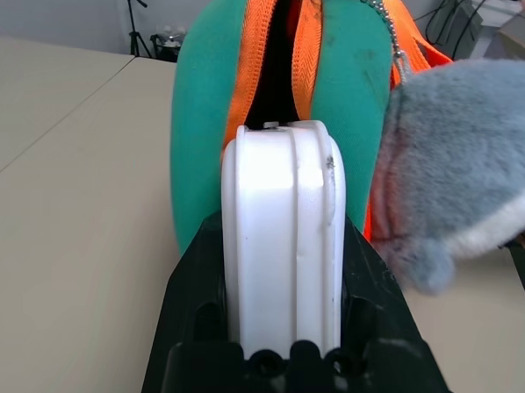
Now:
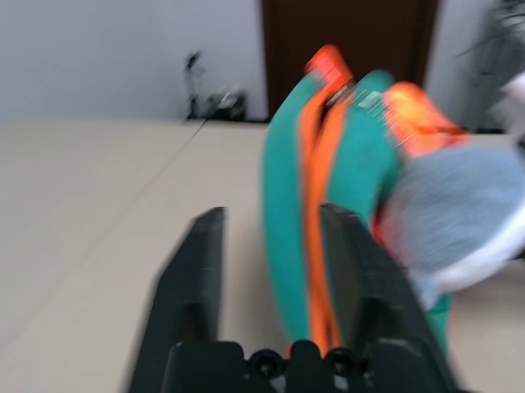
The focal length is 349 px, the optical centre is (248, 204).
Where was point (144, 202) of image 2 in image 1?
[51, 140]
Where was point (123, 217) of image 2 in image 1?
[21, 156]
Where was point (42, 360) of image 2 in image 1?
out of view
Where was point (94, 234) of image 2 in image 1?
out of view
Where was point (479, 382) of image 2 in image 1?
hidden
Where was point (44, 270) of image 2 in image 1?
out of view
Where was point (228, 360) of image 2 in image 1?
on the gripper
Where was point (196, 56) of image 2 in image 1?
out of view
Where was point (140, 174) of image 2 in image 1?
[50, 106]
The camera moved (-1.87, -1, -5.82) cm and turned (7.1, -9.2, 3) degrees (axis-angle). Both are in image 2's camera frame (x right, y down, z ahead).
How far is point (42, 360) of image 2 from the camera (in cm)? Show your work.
Same point in image 1: out of view, so can't triangulate
Estimated depth ≈ 33.6 cm
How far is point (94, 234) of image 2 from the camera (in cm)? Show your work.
Same point in image 1: out of view, so can't triangulate
Estimated depth ≈ 48.7 cm
